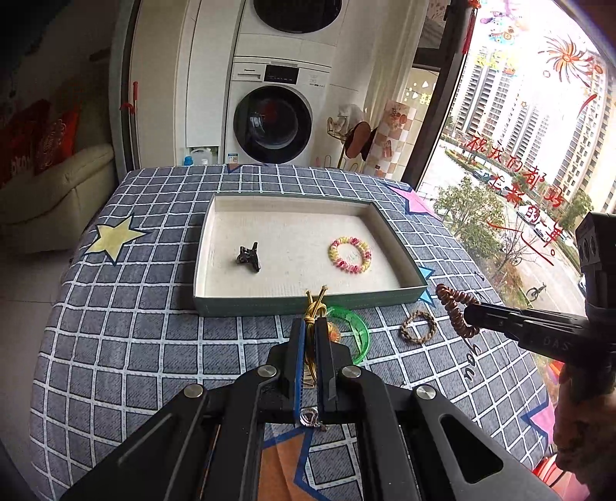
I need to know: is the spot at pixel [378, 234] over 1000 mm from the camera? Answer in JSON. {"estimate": false}
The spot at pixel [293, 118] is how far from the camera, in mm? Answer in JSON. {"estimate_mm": 1144}
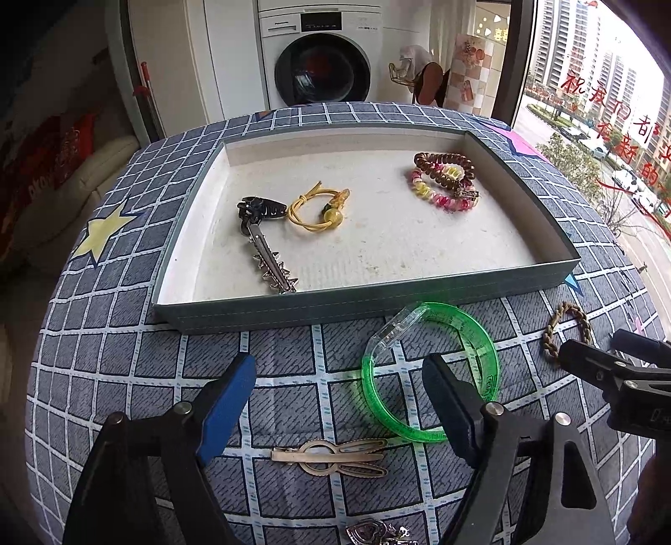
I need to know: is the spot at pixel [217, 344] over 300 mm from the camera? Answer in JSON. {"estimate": false}
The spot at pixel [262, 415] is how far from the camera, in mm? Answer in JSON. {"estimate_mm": 117}
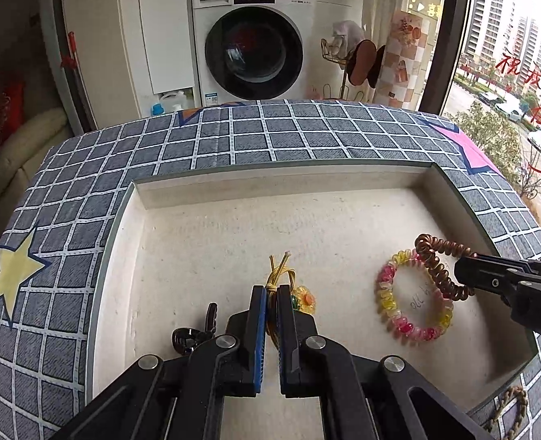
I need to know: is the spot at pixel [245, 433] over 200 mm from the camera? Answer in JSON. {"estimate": false}
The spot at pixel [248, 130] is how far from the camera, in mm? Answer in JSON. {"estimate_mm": 302}
